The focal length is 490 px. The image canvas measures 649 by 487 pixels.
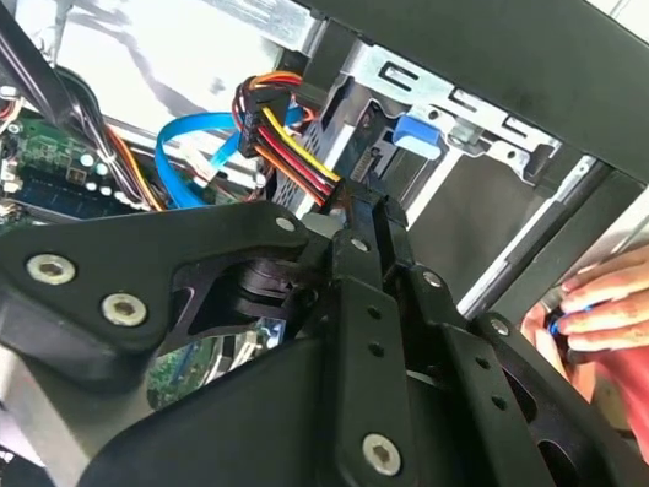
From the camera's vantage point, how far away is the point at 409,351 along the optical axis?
0.373 ft

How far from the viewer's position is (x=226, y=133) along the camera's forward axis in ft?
1.09

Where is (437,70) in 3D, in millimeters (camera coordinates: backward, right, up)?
(-141, 33, 51)

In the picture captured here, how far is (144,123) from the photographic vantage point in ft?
1.04

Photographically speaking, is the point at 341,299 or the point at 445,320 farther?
the point at 445,320

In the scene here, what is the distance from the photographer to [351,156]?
0.606ft

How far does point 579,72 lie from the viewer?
0.15 m

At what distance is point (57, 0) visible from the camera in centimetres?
21.9

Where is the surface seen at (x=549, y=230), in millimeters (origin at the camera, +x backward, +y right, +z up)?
(-187, 87, 5)

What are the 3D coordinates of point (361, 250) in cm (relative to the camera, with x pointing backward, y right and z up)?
(-12.4, 0.9, -0.2)

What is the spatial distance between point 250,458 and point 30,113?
309 millimetres

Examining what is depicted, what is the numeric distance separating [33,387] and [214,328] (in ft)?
0.15

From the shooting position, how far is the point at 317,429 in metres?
0.07

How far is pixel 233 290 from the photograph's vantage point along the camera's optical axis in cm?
11.2

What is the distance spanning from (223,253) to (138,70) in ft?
0.82

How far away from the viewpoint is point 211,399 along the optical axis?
0.07 meters

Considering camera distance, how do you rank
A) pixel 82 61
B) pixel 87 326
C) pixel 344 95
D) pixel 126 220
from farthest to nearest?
pixel 82 61
pixel 344 95
pixel 126 220
pixel 87 326

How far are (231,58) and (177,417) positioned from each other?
0.28 meters

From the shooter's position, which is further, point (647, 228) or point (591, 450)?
point (647, 228)

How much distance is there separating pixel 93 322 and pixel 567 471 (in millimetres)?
92

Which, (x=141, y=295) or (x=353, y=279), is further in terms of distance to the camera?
(x=353, y=279)

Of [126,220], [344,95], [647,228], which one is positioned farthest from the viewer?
[647,228]

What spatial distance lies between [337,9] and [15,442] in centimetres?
12.0
